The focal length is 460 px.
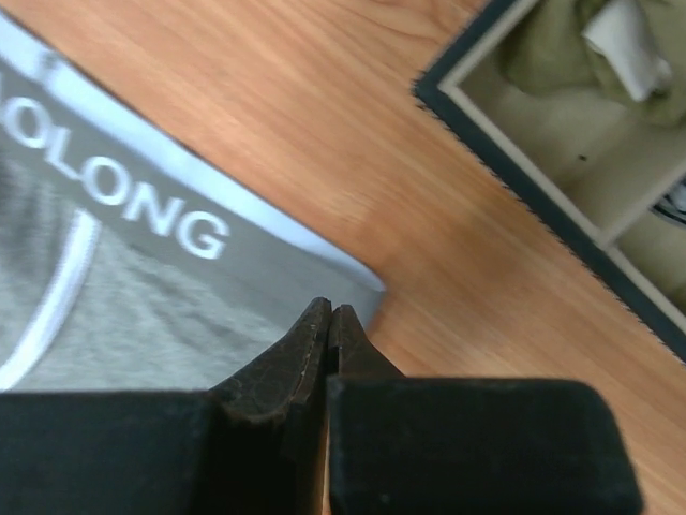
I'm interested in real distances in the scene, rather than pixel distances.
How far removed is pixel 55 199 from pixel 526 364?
0.200 m

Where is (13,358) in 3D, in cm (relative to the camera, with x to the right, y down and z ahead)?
(-15.1, 4.6, 21.1)

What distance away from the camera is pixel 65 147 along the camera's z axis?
0.177 meters

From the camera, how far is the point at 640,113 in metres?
0.118

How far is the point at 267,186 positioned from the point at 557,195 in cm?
10.4

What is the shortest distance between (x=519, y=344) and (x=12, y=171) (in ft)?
0.699

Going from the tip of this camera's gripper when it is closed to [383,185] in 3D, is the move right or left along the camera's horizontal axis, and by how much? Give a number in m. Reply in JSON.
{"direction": "right", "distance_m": 0.019}

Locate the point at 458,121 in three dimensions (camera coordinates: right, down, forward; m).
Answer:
(0.029, -0.034, 0.116)

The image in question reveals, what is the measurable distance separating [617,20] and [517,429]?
11.1 centimetres

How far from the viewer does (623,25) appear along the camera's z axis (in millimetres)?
104

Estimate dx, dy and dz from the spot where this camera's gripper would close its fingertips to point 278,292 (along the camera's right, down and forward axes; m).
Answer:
(-0.023, -0.003, 0.037)

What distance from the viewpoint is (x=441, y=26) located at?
0.152 metres

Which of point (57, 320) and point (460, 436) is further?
point (57, 320)

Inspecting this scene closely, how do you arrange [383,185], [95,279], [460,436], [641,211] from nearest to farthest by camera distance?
1. [460,436]
2. [641,211]
3. [383,185]
4. [95,279]

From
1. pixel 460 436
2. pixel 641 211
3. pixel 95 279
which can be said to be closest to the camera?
pixel 460 436

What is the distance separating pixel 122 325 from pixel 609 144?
7.89 inches

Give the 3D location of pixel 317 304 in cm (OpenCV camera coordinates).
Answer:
(-0.8, 1.4, 14.2)

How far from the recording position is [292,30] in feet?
0.522

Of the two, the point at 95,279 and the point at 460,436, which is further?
the point at 95,279

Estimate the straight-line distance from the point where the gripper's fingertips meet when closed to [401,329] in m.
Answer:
0.048

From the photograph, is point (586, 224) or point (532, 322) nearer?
point (586, 224)

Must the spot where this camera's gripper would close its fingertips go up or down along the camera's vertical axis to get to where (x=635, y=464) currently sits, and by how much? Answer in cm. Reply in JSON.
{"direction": "down", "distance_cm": 7.0}

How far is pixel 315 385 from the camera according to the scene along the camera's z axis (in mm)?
87

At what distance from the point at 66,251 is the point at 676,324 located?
216mm

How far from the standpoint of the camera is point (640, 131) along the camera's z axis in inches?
5.48

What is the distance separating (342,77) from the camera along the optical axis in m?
0.161

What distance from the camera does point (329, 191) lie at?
17.4 cm
